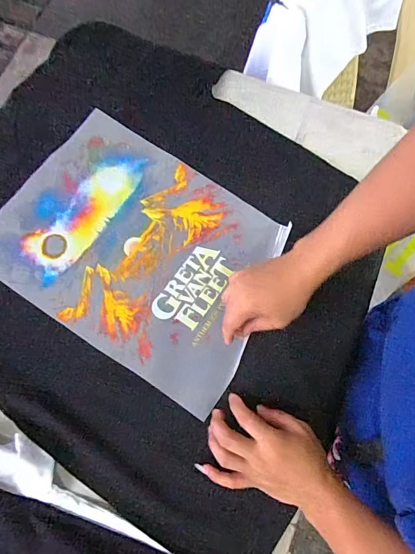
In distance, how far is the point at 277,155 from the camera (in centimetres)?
61.6

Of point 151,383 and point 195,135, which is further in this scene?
point 195,135

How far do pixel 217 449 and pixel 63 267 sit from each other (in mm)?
332

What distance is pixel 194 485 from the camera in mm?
459

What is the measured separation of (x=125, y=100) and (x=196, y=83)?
0.117 meters

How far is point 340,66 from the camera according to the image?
870 millimetres

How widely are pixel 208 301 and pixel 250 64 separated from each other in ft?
1.716

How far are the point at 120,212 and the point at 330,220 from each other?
1.045 ft

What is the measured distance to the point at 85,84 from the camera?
0.641 metres

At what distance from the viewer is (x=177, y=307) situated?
0.535m

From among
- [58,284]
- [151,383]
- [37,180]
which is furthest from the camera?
[37,180]

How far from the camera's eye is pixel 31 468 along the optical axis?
1.517 feet

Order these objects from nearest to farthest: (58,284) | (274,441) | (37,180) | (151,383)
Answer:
(274,441) → (151,383) → (58,284) → (37,180)

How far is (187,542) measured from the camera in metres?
0.429

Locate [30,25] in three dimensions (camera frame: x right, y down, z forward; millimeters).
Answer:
(-826, -1170, 1979)

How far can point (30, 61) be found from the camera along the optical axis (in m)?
1.718

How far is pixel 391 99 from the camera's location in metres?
0.979

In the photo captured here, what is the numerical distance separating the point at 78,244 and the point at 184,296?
0.174 m

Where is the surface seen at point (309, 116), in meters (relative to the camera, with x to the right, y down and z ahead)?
(0.165, -0.255, 0.634)

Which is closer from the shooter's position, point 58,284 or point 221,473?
point 221,473

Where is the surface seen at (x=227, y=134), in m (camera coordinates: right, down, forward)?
(0.034, -0.224, 0.635)

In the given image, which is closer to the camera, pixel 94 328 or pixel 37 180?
pixel 94 328

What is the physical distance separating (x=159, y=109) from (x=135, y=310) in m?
0.330
